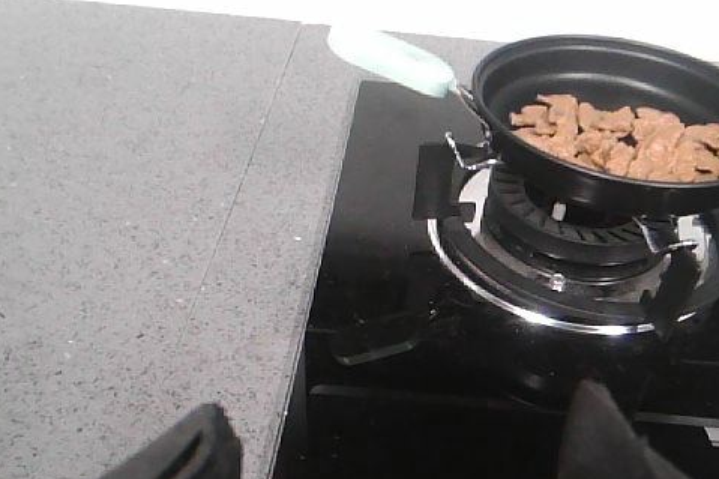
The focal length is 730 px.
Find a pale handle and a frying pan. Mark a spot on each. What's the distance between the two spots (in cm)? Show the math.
Pale handle: at (383, 54), depth ≈ 35.3 cm
Frying pan: at (611, 72), depth ≈ 45.7 cm
Gap in the image plane ≈ 13.8 cm
Depth gap = 45.7 - 35.3 = 10.4 cm
Distance = sqrt(gap in the image plane^2 + depth gap^2) = sqrt(13.8^2 + 10.4^2) = 17.3 cm
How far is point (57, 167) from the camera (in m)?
0.467
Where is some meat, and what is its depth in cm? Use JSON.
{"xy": [644, 141], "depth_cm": 39.2}
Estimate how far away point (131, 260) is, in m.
0.409
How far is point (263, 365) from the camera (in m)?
0.360
